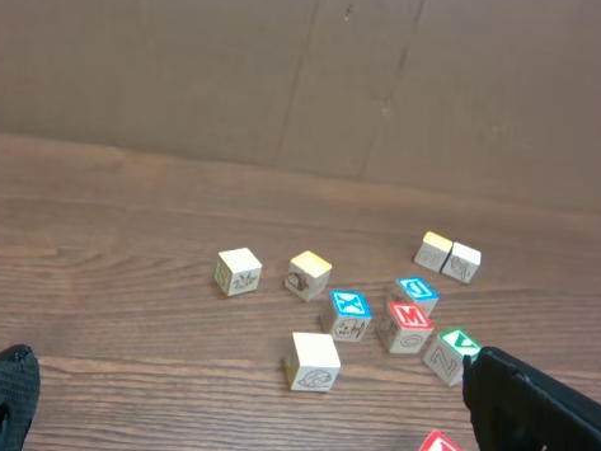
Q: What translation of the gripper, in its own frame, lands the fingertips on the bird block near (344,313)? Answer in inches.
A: right 3, down 6, forward 8
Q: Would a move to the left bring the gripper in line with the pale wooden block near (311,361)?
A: Nope.
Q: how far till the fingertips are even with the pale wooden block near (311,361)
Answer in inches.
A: 6
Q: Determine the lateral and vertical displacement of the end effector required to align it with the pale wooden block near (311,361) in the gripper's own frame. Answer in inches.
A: right 2, down 6
